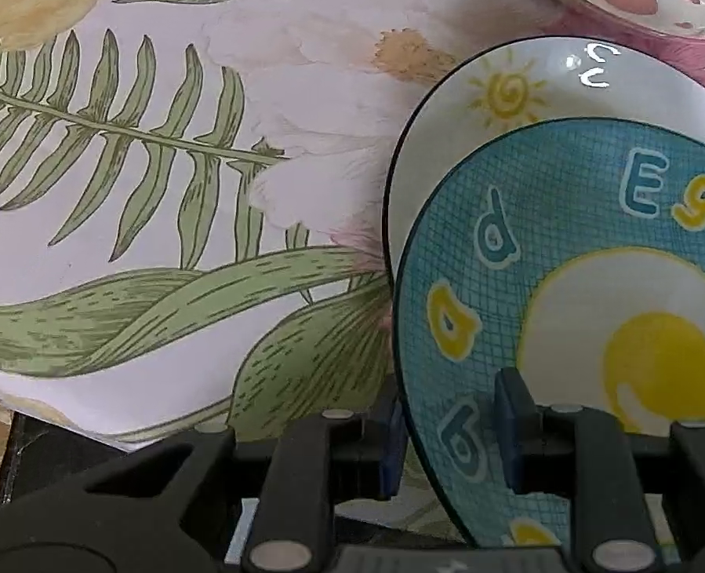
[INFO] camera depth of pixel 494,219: 7.2 in
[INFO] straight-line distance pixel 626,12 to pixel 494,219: 8.0 in
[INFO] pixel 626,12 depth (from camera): 11.2 in
